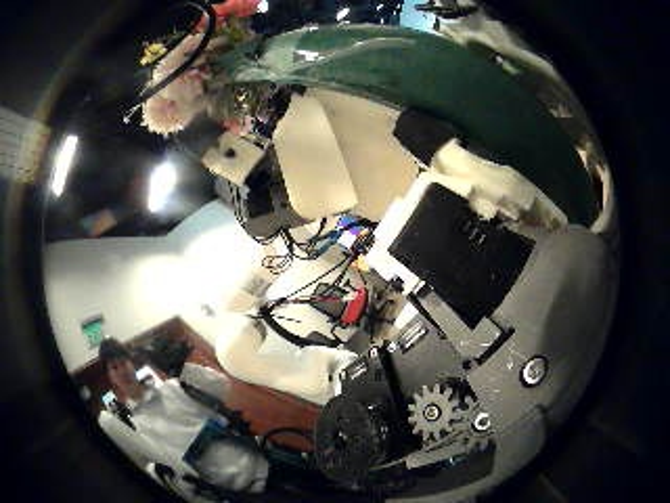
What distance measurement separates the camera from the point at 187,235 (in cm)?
194.2

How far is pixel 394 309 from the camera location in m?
1.904

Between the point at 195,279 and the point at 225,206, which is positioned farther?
the point at 225,206

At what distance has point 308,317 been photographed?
6.956 feet

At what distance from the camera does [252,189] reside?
10.1 centimetres

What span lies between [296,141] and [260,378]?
42.8cm

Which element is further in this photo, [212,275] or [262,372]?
[212,275]

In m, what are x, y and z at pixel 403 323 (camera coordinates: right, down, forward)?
(0.319, 0.335, 0.616)

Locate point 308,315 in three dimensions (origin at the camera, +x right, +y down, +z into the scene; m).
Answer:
(-0.312, 0.966, 2.138)

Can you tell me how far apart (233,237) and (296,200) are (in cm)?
269.2

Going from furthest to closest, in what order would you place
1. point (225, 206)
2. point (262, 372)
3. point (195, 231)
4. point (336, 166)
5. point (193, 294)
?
point (225, 206) > point (195, 231) > point (193, 294) > point (262, 372) > point (336, 166)

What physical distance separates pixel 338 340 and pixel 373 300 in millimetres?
1134

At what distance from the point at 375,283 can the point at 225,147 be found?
114.25 inches

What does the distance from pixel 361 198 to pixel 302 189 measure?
3.5 cm

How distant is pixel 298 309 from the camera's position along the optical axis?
7.040 ft

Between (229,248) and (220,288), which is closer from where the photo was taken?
(220,288)

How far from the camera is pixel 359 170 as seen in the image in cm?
8.6

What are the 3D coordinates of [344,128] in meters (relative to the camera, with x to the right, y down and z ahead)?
(0.008, -0.070, 0.079)

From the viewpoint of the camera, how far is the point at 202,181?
237.1cm

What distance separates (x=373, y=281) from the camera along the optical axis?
2772 mm

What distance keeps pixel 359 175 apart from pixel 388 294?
2.455m

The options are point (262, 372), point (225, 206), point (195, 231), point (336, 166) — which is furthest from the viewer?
point (225, 206)

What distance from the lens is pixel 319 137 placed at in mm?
80
